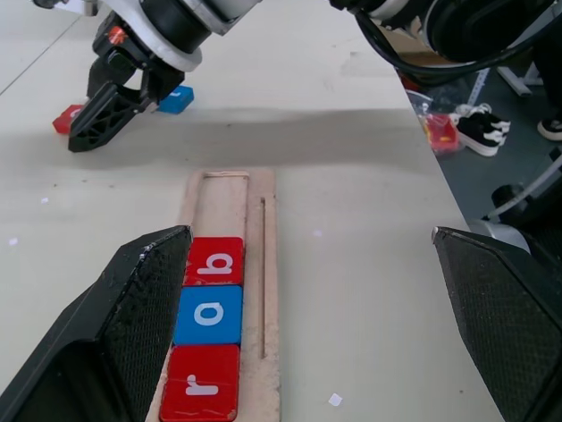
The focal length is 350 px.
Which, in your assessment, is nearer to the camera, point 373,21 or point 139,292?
point 139,292

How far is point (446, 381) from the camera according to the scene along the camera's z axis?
0.158 meters

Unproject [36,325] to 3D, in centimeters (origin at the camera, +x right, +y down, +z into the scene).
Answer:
(-11.9, 5.6, 16.9)

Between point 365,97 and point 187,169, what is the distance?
0.595 feet

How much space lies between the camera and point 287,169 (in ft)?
0.835

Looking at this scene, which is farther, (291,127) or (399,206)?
(291,127)

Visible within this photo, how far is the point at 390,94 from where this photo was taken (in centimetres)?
33.4

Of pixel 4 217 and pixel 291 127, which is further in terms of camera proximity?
pixel 291 127

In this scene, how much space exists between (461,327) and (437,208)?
0.532 feet

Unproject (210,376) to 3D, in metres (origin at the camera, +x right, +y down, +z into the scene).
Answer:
(-0.030, 0.071, 0.150)

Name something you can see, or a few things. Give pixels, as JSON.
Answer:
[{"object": "blue block", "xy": [176, 98]}]

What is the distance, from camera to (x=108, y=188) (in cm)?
23.6

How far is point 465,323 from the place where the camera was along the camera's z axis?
8.3 cm

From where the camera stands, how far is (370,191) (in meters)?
0.242

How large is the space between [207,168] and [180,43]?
0.279ft

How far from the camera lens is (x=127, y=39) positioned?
8.80 inches

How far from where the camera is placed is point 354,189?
0.798 feet

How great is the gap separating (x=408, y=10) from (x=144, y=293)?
251mm
